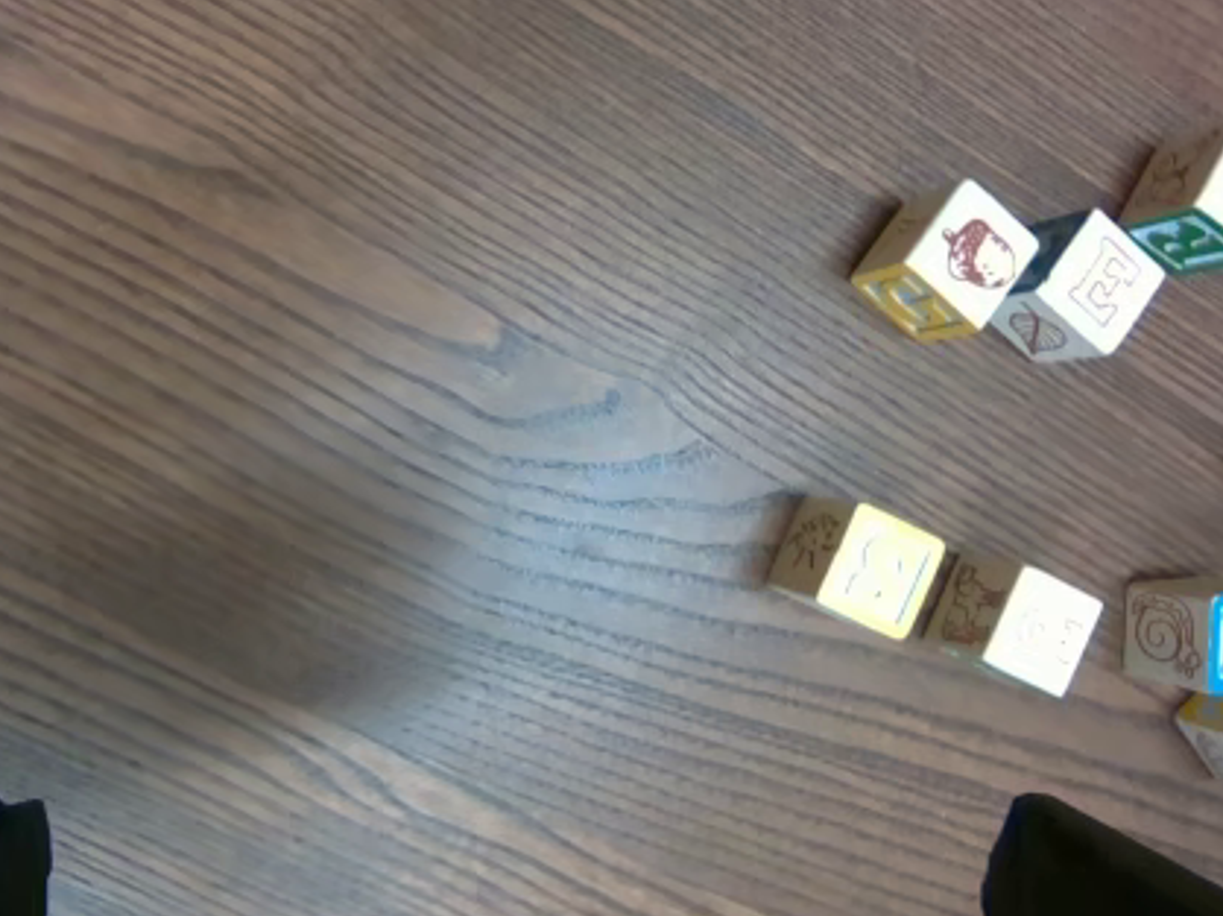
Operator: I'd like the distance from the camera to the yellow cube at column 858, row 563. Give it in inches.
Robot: 10.3
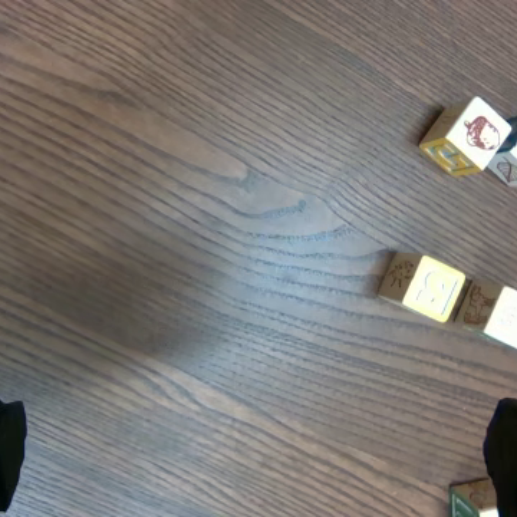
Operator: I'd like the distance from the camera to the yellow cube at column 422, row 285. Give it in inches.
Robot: 10.3
